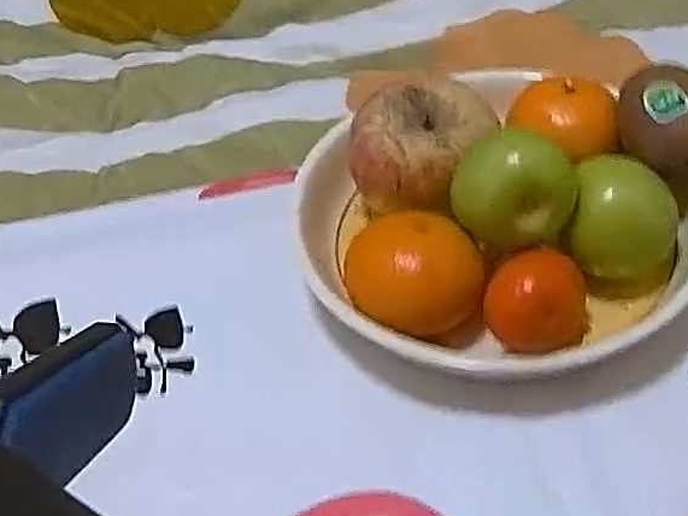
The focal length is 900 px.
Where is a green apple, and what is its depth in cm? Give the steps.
Position in the image: (510, 180)
Edge pixels: (453, 178), (574, 202)
Size in the image = √((574 − 453)² + (202 − 178)²) = 123 px
True size ≈ 5.1 cm
Depth = focal length × true size / size in the image = 900 × 5.1 / 123 = 37.3 cm
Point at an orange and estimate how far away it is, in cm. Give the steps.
Position in the image: (416, 271)
Edge pixels: (390, 327), (440, 215)
Size in the image = √((440 − 390)² + (327 − 215)²) = 123 px
True size ≈ 5.1 cm
Depth = focal length × true size / size in the image = 900 × 5.1 / 123 = 37.3 cm
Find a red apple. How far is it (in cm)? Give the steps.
Position in the image: (410, 135)
Edge pixels: (370, 208), (452, 81)
Size in the image = √((452 − 370)² + (208 − 81)²) = 151 px
True size ≈ 7.1 cm
Depth = focal length × true size / size in the image = 900 × 7.1 / 151 = 42.3 cm
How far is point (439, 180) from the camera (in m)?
0.395
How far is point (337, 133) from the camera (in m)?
0.450
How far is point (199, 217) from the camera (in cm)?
46.1
